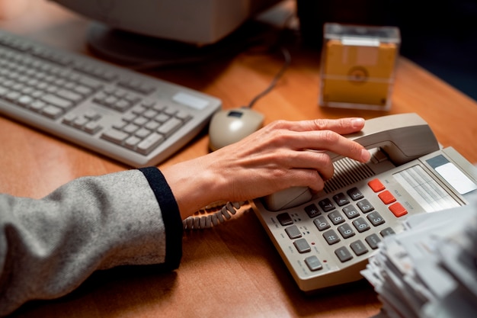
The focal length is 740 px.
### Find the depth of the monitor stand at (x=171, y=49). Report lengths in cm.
Somewhere near 104.7 centimeters.

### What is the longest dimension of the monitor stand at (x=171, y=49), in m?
Somewhere around 0.267 meters.

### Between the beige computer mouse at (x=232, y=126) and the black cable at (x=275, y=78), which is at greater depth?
That would be the black cable.

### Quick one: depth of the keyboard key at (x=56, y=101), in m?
It's about 0.901 meters away.

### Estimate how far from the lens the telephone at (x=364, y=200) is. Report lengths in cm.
Looks like 73.2 centimeters.

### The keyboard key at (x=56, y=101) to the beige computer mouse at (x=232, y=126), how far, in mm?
Straight line: 225 millimeters.

